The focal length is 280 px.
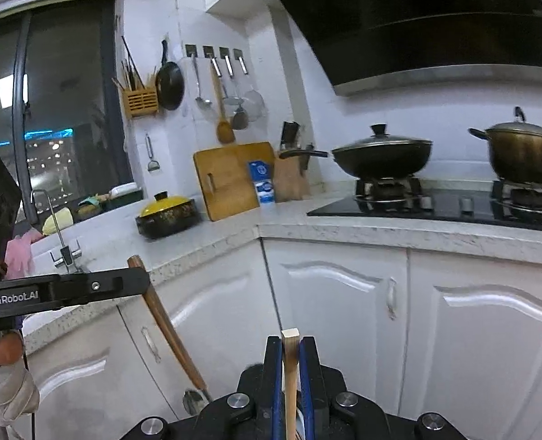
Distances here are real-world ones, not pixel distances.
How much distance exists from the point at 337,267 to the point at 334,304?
116 millimetres

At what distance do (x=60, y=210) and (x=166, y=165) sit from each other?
519mm

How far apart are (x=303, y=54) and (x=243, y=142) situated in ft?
1.794

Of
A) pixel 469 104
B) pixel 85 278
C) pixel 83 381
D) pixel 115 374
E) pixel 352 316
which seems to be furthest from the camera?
pixel 469 104

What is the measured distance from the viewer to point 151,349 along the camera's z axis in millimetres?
577

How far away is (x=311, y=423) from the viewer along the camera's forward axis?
0.063m

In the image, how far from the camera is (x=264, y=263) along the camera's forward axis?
868 mm

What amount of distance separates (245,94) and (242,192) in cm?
46.1

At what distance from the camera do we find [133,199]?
44.19 inches

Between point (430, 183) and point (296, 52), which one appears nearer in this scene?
point (430, 183)

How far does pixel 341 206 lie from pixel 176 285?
1.673 feet

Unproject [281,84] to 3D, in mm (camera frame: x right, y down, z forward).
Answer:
(38, -621, 1159)

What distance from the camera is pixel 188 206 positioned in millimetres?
1019

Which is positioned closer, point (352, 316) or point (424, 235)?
point (424, 235)

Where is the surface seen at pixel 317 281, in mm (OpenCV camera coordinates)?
(127, 167, 743)

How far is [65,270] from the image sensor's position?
2.544 feet

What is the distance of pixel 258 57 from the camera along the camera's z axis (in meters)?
1.187

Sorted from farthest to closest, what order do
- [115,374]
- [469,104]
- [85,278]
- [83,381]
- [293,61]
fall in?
[293,61], [469,104], [115,374], [83,381], [85,278]

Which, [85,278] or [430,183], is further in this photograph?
[430,183]

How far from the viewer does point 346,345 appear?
72.3 cm

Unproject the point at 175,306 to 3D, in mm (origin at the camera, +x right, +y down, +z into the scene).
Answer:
(-244, 211, 647)

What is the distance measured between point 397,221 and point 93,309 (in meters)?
0.681

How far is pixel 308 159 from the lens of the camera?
44.35 inches
